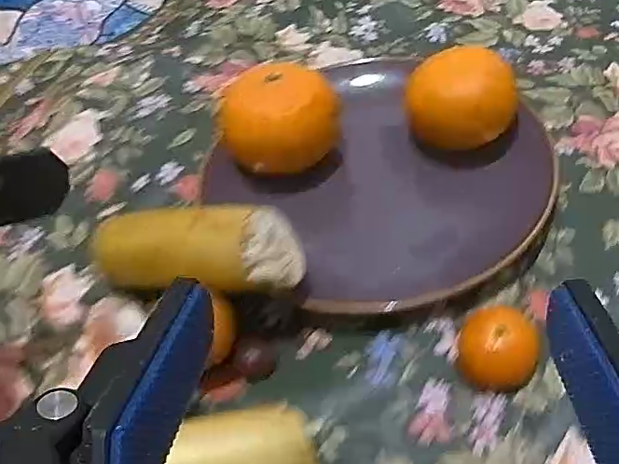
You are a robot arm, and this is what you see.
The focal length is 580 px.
how wide is the tangerine at pixel column 281, row 112, more than 6 inches? (yes/no) no
What distance separates the tangerine at pixel column 281, row 112 from the dark purple plate at pixel column 401, row 225 in inches? approximately 3 inches
